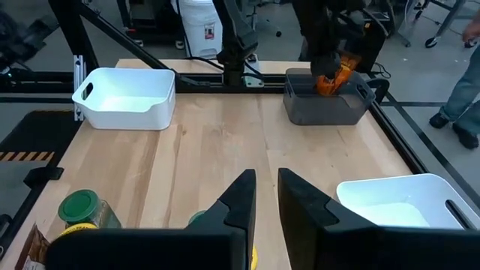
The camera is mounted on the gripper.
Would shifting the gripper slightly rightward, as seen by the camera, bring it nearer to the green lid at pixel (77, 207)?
No.

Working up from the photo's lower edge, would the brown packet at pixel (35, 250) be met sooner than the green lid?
Yes.

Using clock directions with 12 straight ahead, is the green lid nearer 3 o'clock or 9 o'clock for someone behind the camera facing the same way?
9 o'clock.

